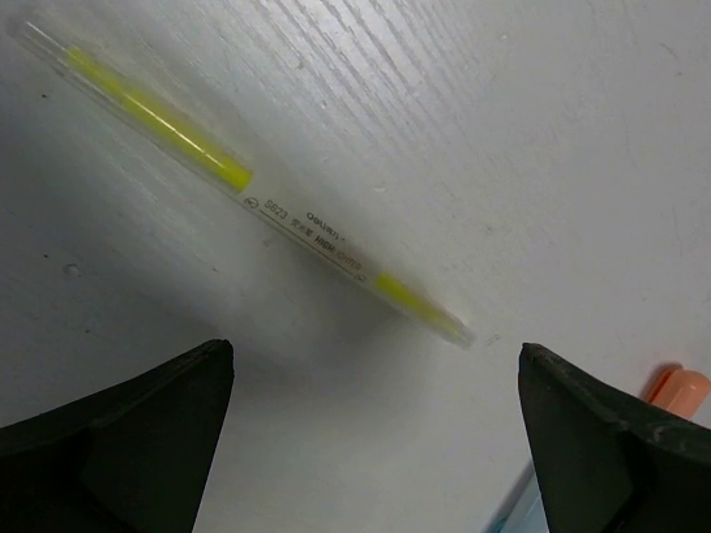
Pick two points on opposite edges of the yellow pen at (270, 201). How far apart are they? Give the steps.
Physical size ≈ 16.0 cm
Edges: (14, 20), (471, 343)
Size in pixels = √((471 − 14)² + (343 − 20)²) = 560 px
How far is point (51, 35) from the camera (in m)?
0.107
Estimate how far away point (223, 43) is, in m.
0.120
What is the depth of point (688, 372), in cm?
25.1
